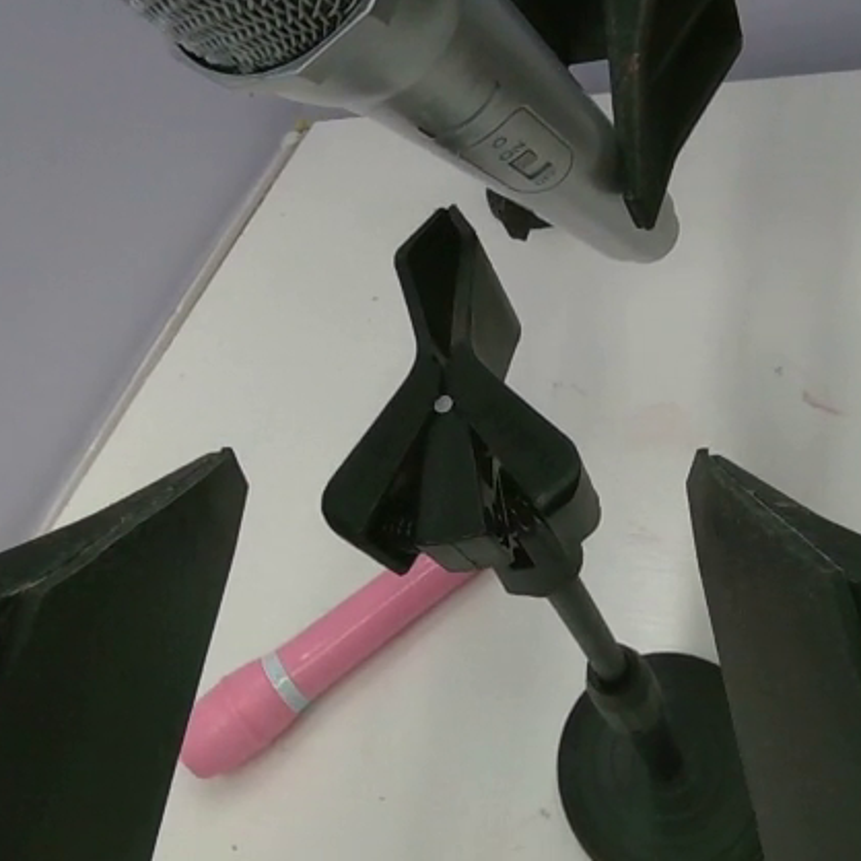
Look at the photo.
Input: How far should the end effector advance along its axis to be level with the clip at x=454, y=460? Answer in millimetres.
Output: ~5 mm
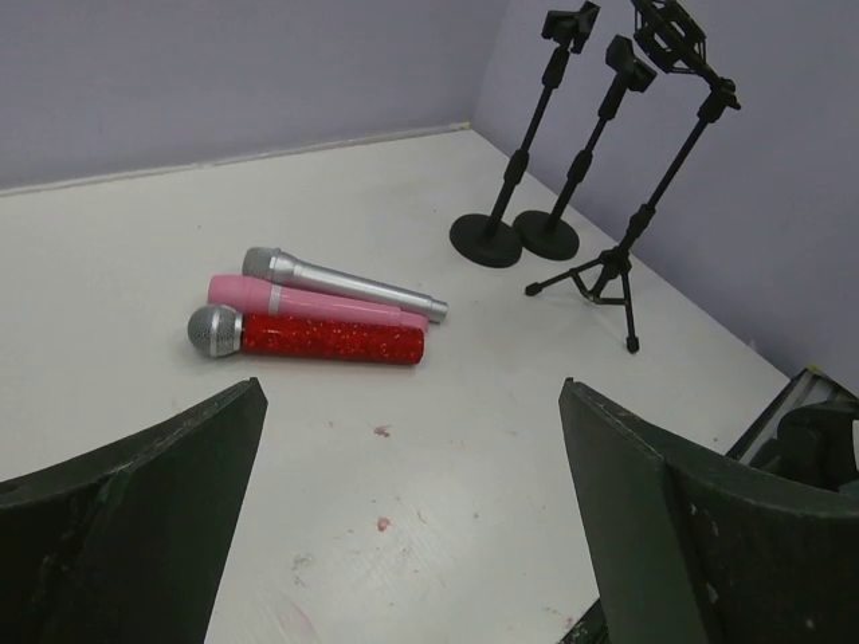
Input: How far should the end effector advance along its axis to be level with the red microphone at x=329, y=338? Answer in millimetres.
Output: ~251 mm
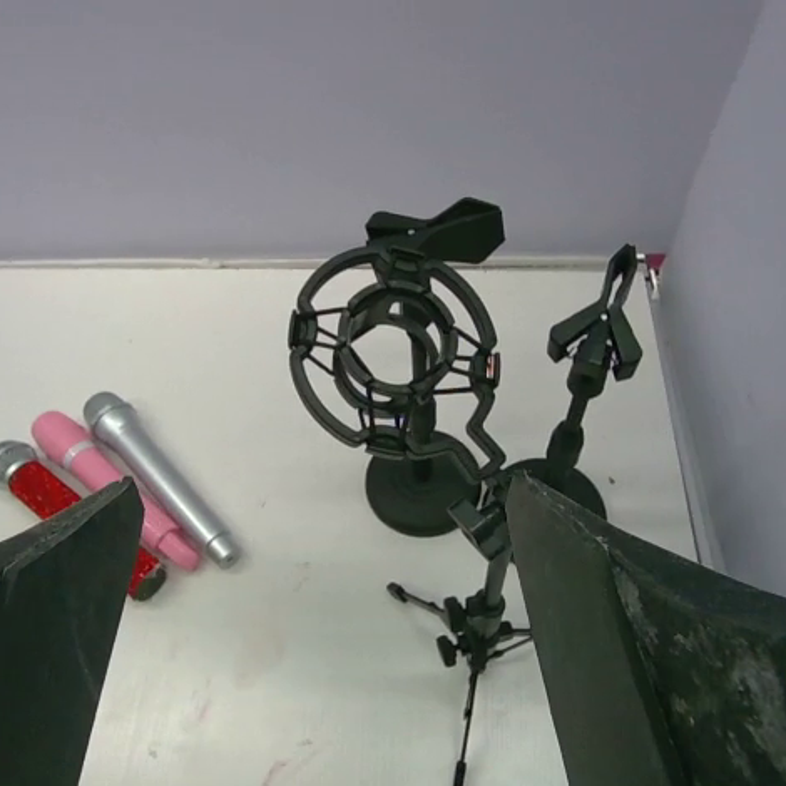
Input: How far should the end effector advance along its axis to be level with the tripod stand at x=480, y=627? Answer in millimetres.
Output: ~93 mm
